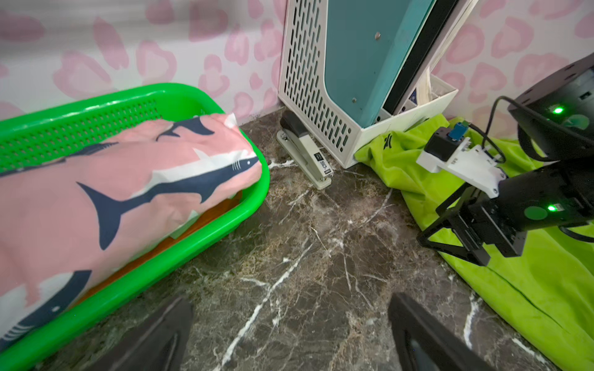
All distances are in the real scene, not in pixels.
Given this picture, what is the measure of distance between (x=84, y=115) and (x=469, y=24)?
736 mm

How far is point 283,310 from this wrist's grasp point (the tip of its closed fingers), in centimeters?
18.9

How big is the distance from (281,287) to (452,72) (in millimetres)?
617

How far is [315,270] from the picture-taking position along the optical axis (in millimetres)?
289

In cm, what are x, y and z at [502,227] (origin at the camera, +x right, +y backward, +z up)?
(22.2, -21.9, -4.2)

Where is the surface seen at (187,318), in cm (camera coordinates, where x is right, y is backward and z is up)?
(-4.5, -9.1, -5.5)

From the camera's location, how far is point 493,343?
265 mm

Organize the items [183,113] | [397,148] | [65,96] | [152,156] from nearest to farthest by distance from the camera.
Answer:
1. [152,156]
2. [65,96]
3. [183,113]
4. [397,148]

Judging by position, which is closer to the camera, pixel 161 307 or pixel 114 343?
pixel 161 307

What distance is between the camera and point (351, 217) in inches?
13.61

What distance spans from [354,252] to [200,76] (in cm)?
36.6

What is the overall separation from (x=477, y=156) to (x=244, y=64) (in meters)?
0.39

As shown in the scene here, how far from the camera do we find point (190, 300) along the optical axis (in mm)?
251

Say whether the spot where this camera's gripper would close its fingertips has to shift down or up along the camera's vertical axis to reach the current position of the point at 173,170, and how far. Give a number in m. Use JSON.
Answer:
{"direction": "up", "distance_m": 0.063}

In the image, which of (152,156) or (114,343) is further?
(114,343)

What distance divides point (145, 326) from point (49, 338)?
156 millimetres

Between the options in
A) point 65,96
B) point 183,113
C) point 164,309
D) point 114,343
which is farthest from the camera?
point 183,113

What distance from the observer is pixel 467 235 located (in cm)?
23.5

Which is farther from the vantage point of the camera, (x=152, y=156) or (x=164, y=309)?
(x=152, y=156)

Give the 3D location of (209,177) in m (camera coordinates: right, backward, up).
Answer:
(-0.080, -0.202, 0.006)

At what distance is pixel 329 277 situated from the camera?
28.7cm

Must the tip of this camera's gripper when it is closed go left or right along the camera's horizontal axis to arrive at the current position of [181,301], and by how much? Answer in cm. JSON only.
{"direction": "left", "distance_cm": 4.5}

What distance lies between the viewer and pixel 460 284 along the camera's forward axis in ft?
1.00

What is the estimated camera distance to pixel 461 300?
292mm

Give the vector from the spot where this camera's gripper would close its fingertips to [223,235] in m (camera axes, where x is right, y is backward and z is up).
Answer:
(-0.076, -0.137, -0.002)

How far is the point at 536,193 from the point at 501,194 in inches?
1.01

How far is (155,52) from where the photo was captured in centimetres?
29.1
